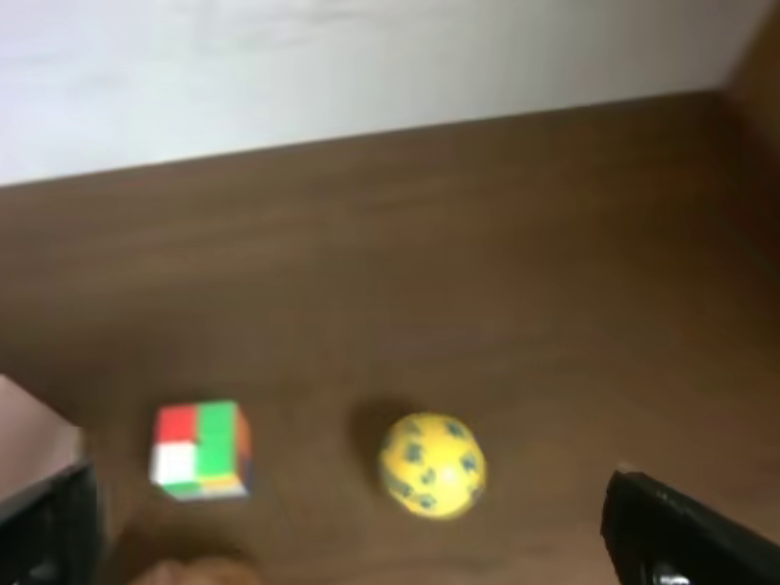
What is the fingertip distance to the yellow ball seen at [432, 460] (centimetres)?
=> 24
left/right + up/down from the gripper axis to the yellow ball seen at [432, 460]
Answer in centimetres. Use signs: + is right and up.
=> 4, -15
